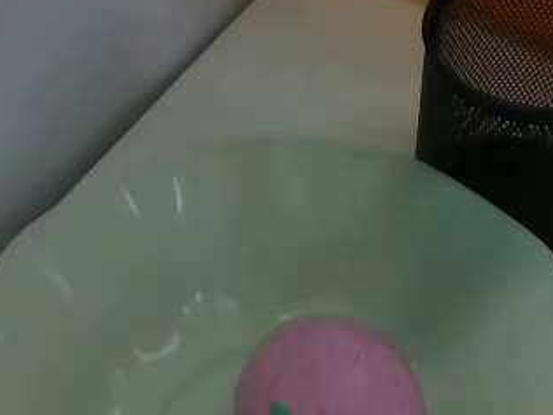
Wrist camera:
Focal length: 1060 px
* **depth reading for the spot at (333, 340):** 0.351 meters
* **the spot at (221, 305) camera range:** 0.422 meters
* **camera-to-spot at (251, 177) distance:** 0.414 meters
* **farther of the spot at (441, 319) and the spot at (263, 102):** the spot at (263, 102)
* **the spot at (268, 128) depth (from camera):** 0.492 meters
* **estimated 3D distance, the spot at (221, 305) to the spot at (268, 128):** 0.105 meters
